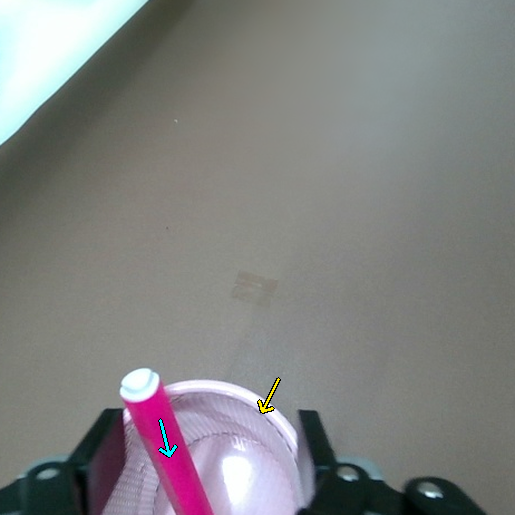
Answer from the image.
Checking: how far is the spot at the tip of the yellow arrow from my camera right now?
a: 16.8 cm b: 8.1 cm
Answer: a
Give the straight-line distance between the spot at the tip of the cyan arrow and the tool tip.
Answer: 2.0 cm
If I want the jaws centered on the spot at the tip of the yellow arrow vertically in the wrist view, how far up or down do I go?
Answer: 0.5 cm up
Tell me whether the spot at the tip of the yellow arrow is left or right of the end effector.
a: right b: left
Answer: a
